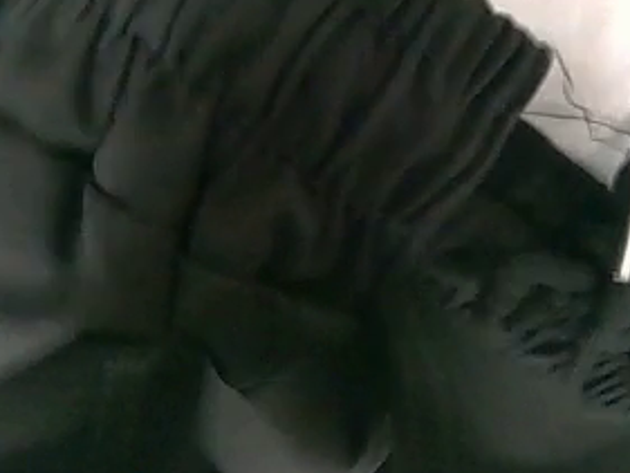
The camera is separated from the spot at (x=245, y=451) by 13.5 centimeters.
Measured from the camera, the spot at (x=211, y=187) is 12.1 centimeters away.
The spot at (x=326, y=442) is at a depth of 13.3 centimeters.
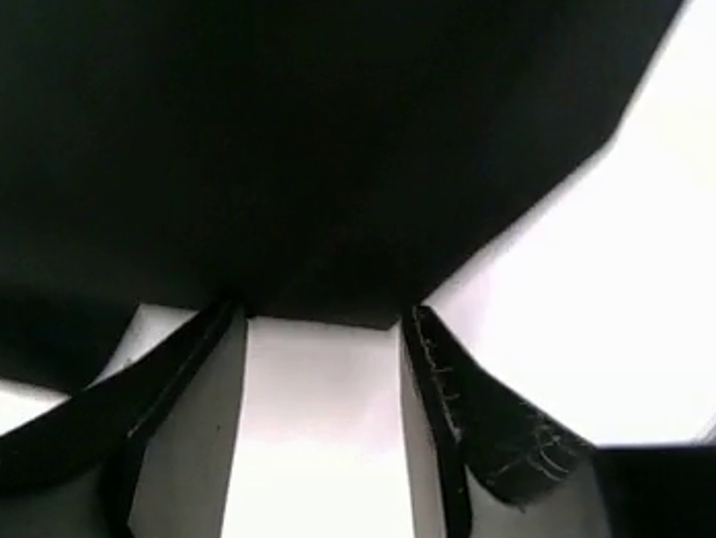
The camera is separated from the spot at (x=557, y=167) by 17.6 centimeters.
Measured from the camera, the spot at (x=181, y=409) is 10.2 centimeters away.
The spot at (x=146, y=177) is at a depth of 14.6 centimeters.
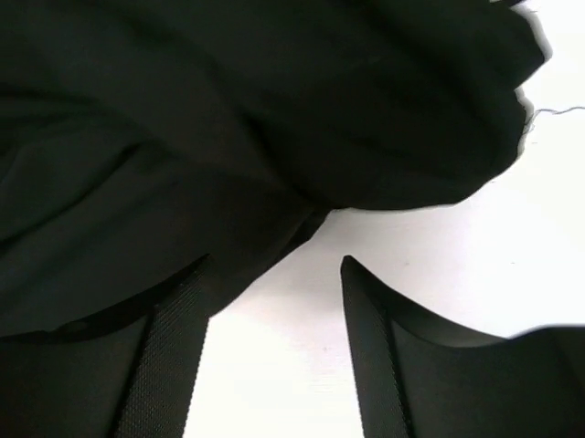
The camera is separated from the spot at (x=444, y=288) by 23.9 centimeters.
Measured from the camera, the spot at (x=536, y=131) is 19.0 centimeters away.
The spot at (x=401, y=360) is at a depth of 7.1 centimeters.
